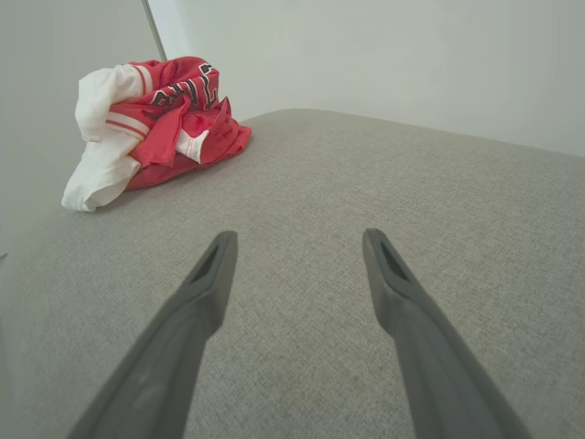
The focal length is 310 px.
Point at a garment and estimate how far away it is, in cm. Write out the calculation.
Position in the image: (152, 114)
Edge pixels: (118, 66), (162, 181)
Apparent span = √((162 - 118)² + (181 - 66)²) = 123 px
True span ≈ 13.3 cm
Depth = focal length · true span / apparent span = 310 · 13.3 / 123 = 33.5 cm
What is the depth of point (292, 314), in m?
0.18
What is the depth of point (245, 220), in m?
0.26
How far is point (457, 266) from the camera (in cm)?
18.3
